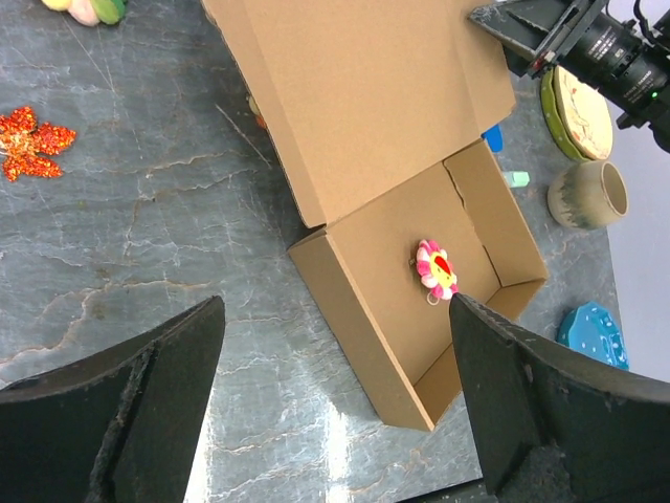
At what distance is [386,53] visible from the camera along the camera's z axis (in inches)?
13.81

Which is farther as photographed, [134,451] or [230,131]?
[230,131]

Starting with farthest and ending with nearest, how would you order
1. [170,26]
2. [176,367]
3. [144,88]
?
1. [170,26]
2. [144,88]
3. [176,367]

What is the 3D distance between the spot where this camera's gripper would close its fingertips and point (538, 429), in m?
0.08

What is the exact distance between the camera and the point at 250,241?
333 millimetres

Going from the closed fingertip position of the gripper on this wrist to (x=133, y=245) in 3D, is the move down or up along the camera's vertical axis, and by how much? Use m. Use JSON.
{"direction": "up", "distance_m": 0.023}

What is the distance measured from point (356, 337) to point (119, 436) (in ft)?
0.88

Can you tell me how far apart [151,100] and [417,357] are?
331 millimetres

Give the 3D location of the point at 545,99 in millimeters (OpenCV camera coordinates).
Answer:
(349, -261, 691)

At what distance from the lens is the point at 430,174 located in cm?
48.5

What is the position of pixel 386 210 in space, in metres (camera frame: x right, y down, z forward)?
(0.048, -0.045, 0.430)

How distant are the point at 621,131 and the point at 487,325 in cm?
90.1

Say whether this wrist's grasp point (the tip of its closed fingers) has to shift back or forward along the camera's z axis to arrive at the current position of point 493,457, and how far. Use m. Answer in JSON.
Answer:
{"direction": "back", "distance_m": 0.042}

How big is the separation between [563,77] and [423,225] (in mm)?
482

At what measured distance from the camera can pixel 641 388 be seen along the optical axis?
6.9cm

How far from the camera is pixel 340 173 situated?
1.037 feet

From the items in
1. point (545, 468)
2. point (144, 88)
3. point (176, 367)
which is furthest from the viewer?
point (144, 88)

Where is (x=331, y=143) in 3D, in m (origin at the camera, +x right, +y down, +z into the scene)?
(-0.007, -0.083, 0.310)

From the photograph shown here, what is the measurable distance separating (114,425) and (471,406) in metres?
0.10

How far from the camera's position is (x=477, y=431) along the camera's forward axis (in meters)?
0.12

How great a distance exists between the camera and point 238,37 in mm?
244

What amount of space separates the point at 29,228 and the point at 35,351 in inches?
2.90

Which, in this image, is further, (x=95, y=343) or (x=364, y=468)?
(x=364, y=468)

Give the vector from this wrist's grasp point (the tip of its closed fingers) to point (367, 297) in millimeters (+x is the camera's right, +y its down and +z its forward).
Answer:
(28, 24, 244)

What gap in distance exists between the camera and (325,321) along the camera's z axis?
1.184 feet

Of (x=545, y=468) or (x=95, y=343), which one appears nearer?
(x=545, y=468)

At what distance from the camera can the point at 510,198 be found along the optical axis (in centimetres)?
46.6
